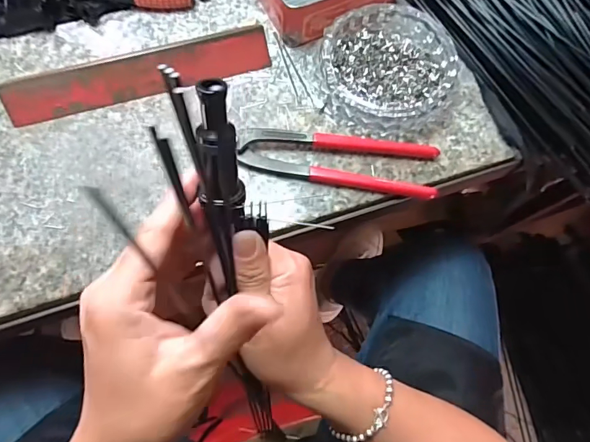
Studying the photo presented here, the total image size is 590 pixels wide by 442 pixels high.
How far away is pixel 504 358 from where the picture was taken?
3.646 feet

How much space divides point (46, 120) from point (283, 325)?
0.948 ft

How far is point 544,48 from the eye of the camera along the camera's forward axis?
1.236 feet

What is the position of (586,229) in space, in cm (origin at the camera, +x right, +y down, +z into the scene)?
(78.7, 2.1, 116.2)

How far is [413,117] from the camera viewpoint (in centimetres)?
36.4

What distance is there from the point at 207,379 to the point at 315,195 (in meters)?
0.201

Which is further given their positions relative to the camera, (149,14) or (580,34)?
(149,14)

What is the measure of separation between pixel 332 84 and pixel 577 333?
1.078 meters

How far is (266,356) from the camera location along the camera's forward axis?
24.1 centimetres

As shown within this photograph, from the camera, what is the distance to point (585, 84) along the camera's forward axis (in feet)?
1.191

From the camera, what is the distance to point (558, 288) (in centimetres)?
108.7

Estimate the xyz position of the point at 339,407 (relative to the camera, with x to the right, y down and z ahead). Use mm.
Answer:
(27, 113, 263)

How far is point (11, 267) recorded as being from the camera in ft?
1.081

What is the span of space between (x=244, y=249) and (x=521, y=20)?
0.340 metres

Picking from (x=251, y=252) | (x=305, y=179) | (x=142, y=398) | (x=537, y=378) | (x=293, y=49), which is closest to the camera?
(x=142, y=398)

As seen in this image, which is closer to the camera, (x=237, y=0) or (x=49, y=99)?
(x=49, y=99)

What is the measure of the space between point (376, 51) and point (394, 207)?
0.717 metres

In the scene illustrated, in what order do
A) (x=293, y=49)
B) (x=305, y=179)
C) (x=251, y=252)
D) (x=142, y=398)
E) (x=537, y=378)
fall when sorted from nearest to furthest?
(x=142, y=398) < (x=251, y=252) < (x=305, y=179) < (x=293, y=49) < (x=537, y=378)

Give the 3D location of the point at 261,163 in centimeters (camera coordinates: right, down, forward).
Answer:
(-2.9, -4.9, 35.6)

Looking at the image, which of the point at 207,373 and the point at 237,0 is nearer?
the point at 207,373

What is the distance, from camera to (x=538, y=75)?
0.376m

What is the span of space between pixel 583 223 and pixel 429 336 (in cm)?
95.0

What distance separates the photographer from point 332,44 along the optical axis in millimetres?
377
